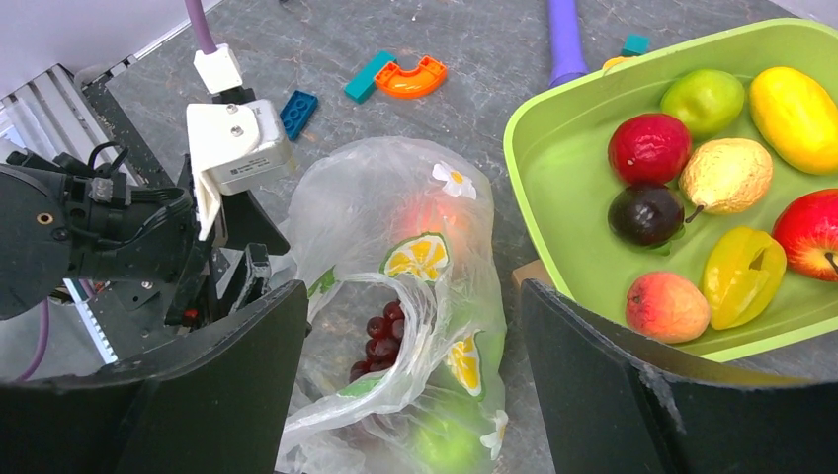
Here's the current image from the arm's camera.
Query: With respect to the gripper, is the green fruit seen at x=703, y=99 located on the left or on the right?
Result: right
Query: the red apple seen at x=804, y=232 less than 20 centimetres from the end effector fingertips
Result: nope
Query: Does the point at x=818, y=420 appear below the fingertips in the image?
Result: yep
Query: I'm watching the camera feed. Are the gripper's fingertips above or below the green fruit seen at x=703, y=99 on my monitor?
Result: below
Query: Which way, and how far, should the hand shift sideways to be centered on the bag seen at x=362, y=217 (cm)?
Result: 4.5 centimetres to the left
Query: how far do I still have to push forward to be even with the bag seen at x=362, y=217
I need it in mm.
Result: 158 millimetres
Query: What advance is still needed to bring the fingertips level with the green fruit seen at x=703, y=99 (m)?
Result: 0.286 metres
